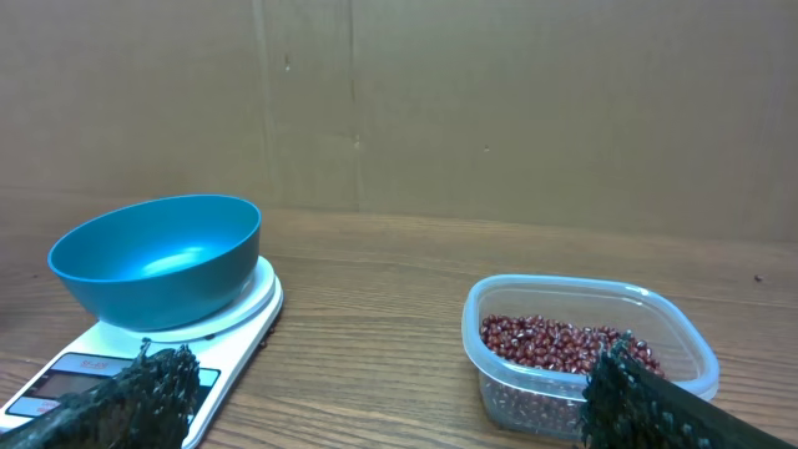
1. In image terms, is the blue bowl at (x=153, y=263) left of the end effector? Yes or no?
yes
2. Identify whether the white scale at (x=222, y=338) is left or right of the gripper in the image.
left
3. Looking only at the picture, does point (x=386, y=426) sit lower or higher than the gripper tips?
lower
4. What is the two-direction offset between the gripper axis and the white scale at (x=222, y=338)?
left 15.0cm / down 16.3cm
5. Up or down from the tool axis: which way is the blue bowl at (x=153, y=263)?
down
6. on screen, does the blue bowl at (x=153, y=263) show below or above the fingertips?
above
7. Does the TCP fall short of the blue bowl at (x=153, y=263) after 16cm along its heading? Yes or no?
yes
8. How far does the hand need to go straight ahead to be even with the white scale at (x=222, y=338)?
20.1cm
